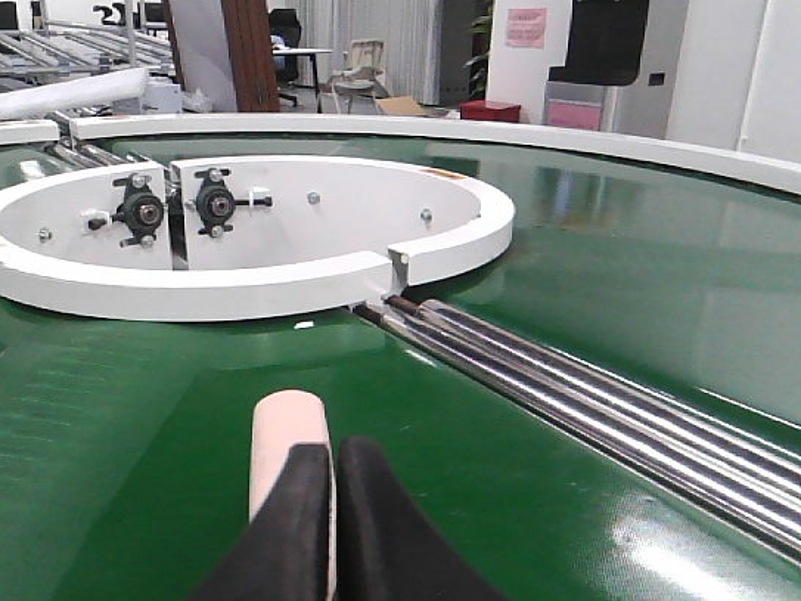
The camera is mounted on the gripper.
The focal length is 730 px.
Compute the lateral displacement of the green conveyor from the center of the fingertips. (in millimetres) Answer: 148 left
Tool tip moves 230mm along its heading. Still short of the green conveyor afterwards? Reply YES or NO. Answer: YES.
